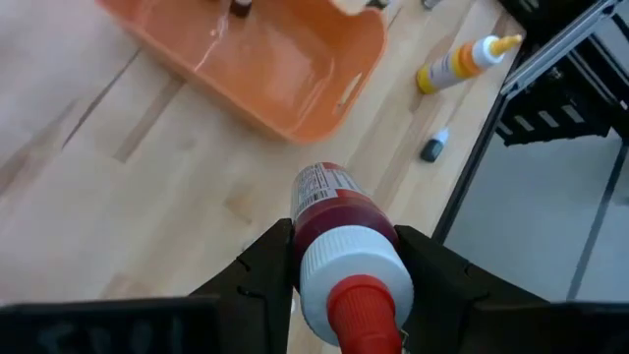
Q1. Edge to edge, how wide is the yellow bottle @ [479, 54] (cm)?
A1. 3.3

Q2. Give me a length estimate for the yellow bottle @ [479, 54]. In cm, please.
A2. 11.2

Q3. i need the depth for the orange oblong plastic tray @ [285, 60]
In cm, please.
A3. 32.2

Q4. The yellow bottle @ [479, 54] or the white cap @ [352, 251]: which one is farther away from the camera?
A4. yellow bottle

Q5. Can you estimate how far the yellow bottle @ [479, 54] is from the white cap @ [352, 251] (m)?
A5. 0.306

